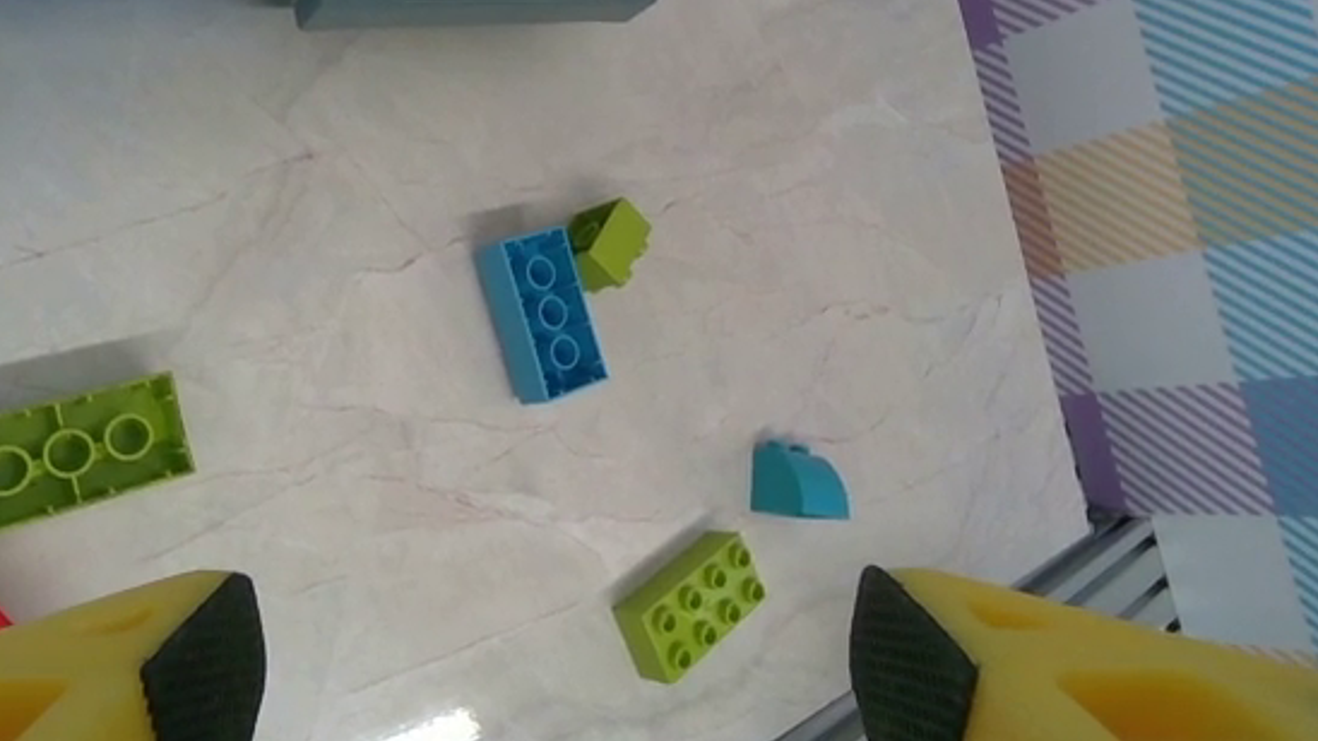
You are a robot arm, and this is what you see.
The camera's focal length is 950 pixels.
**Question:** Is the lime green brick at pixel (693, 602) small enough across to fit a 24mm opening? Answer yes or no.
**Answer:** No

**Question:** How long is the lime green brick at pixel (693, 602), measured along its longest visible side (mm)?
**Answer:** 63mm

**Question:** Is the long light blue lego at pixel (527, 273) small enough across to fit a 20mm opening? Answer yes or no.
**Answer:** No

